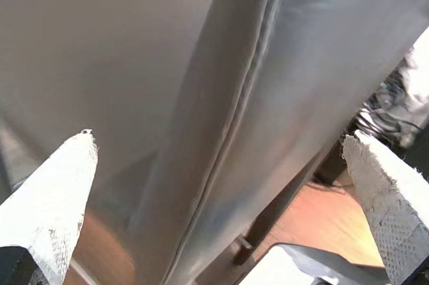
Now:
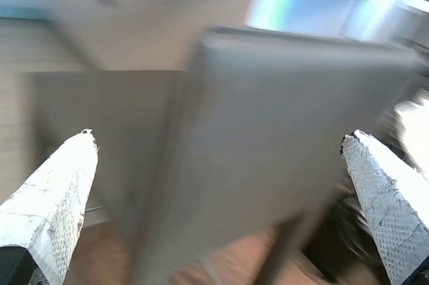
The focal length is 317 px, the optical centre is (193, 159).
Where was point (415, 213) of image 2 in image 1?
on the gripper
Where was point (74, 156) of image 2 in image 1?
on the gripper
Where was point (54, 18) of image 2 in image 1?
out of view
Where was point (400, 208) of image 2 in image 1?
on the gripper
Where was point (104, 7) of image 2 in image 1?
out of view
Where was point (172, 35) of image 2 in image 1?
out of view
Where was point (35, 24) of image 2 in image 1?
out of view
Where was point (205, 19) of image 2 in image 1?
out of view
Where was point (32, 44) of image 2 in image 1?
out of view
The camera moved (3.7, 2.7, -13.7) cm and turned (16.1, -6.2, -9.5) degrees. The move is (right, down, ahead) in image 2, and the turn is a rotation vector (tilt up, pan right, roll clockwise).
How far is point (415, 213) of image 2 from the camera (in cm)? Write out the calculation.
Match in image 1: it moves with the camera, so can't triangulate
Depth by eye ~ 8.4 cm
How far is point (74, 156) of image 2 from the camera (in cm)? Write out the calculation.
Match in image 1: it moves with the camera, so can't triangulate
Depth by eye ~ 10.6 cm
